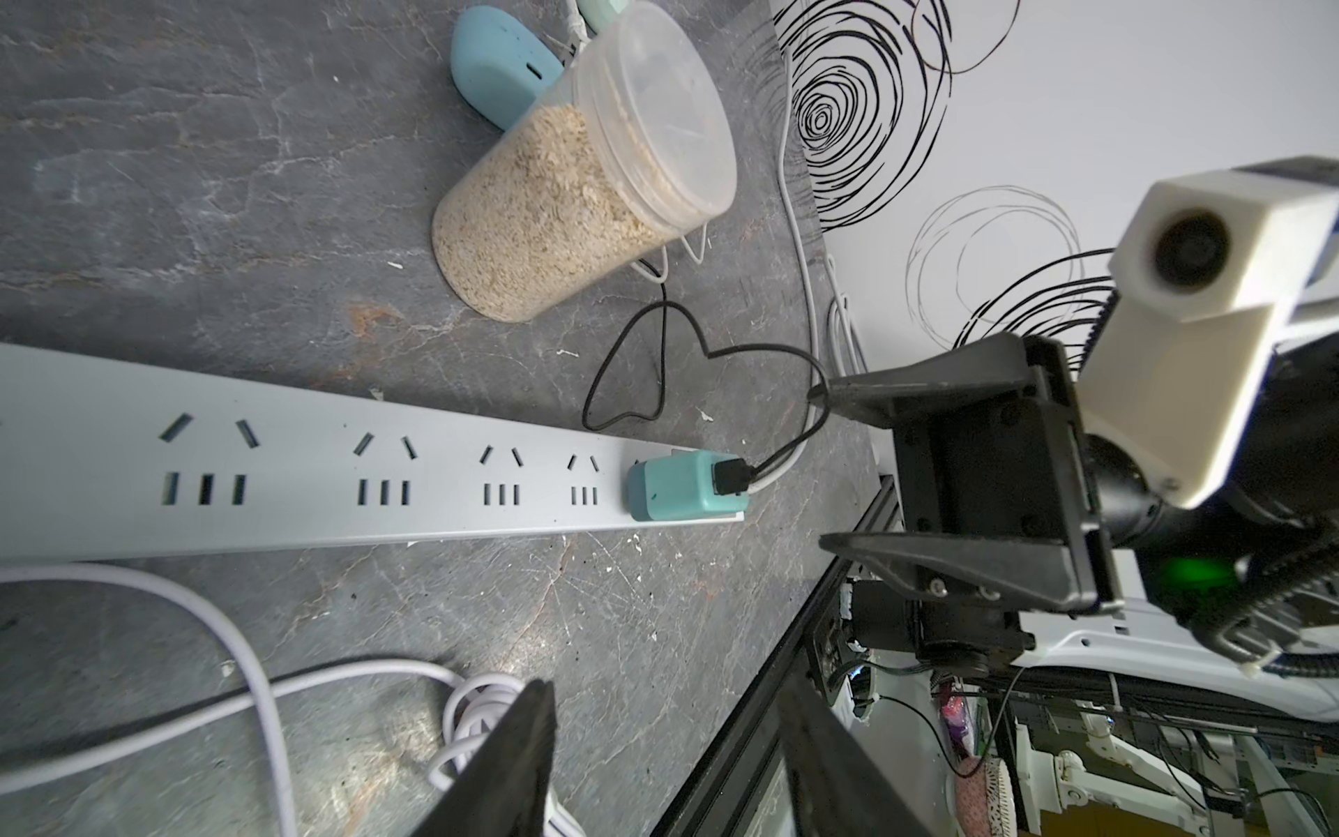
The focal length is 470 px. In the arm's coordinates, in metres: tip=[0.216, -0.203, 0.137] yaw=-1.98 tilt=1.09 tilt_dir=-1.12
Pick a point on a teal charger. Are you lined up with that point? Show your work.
Teal charger: pixel (671, 489)
Where the gripper would land, going straight down: (391, 629)
Gap right in the picture ≈ 0.096 m
Gap up in the picture ≈ 0.053 m
Picture right, in the arm's axes = (cos(yaw), sin(yaw)) = (cos(-1.98), sin(-1.98)) = (-0.398, -0.917)
Picture up, in the arm's axes = (-sin(yaw), cos(yaw)) = (0.917, -0.398)
Move = gap right × picture right + gap up × picture up = 0.096 × (-0.398, -0.917) + 0.053 × (0.917, -0.398) = (0.010, -0.109) m
New position = tip + move = (0.216, -0.203) + (0.010, -0.109) = (0.226, -0.312) m
Distance to move = √(0.010² + (-0.109)²) = 0.109 m
Lined up (within 0.02 m)? 0.109 ≥ 0.02, so no
